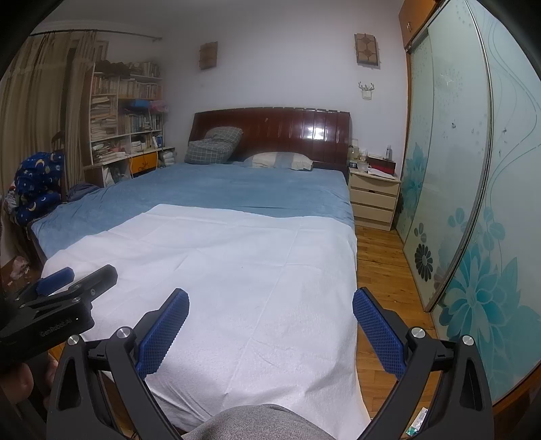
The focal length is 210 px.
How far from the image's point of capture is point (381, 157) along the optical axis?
5.945ft

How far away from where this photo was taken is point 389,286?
3.713 ft

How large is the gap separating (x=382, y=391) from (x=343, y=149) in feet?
6.407

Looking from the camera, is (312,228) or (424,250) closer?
(312,228)

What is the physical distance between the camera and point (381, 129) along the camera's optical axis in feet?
5.706

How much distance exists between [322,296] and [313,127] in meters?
1.934

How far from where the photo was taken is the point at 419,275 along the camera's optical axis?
1.098 m

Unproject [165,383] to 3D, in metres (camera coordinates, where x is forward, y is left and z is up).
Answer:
(0.203, 0.143, -0.209)

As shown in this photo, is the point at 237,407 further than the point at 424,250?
No

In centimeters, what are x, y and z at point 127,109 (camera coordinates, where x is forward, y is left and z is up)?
(173.6, 170.2, 146.1)

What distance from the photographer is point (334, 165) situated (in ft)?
6.176

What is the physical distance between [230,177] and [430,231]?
1.405 m

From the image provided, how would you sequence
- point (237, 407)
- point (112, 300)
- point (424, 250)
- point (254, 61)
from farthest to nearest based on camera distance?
point (254, 61) → point (424, 250) → point (112, 300) → point (237, 407)

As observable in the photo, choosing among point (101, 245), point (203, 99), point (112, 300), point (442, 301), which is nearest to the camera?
point (112, 300)

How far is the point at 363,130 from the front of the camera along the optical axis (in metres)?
1.810

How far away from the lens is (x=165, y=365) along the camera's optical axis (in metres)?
0.220

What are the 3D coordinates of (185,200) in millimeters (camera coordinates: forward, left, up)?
(955, 412, 151)

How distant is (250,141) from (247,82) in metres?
0.793

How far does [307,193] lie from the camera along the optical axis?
1.074 meters

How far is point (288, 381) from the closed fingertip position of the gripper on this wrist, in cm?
18.0

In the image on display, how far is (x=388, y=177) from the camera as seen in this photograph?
1.603 metres

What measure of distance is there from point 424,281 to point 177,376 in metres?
1.358

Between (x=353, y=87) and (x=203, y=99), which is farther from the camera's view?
(x=203, y=99)

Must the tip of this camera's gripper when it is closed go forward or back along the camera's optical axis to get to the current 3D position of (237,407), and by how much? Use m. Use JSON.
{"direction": "forward", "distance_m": 0.051}

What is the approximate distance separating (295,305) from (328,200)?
0.724 meters

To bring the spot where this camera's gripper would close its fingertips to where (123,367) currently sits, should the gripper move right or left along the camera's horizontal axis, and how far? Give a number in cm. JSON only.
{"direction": "left", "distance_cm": 5.2}

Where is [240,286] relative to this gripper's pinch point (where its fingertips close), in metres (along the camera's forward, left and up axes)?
(0.266, 0.058, -0.070)
